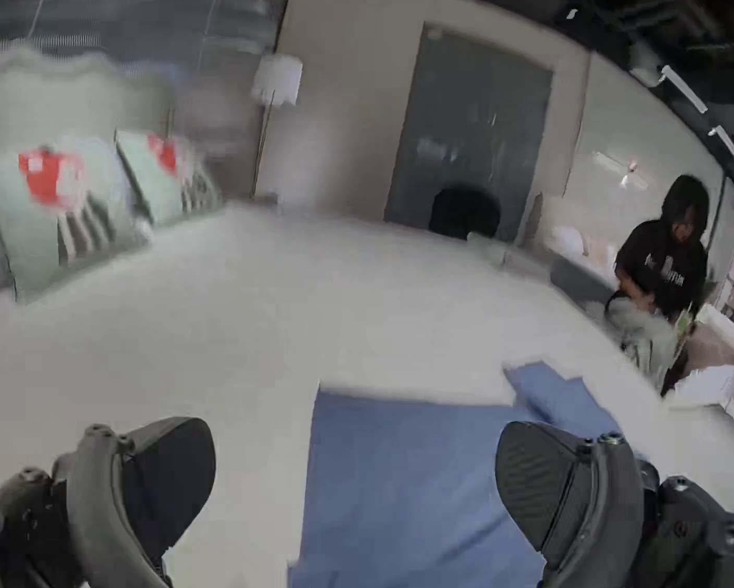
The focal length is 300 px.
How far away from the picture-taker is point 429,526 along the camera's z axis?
236mm

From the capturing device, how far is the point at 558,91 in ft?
7.361

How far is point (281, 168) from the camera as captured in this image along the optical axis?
2623mm

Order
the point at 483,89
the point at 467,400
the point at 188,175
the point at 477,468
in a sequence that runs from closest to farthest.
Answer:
the point at 477,468
the point at 467,400
the point at 188,175
the point at 483,89

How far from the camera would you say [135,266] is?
580 mm

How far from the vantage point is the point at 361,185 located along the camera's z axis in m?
2.726

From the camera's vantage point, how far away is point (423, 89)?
234.9 cm

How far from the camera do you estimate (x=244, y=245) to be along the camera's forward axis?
84.3 cm

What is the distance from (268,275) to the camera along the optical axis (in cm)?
69.0

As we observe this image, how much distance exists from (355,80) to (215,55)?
1322 millimetres

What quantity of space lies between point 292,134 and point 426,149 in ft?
4.266

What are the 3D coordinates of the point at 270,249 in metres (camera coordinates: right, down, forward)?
(-0.289, -0.133, 0.852)

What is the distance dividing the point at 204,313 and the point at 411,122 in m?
2.703

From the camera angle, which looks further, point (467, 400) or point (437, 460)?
point (467, 400)

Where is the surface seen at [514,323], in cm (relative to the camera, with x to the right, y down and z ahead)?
(39.0, 7.8, 71.8)

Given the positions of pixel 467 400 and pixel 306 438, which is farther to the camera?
pixel 467 400

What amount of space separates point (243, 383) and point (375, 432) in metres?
0.188

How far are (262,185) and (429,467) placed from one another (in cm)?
292.4

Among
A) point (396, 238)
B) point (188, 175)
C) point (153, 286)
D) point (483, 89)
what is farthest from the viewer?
point (483, 89)

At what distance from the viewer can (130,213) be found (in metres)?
0.751

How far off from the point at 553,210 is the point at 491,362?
114.07 inches

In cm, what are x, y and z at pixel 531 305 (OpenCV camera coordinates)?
(52.9, 4.0, 85.7)

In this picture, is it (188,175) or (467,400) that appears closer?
(467,400)
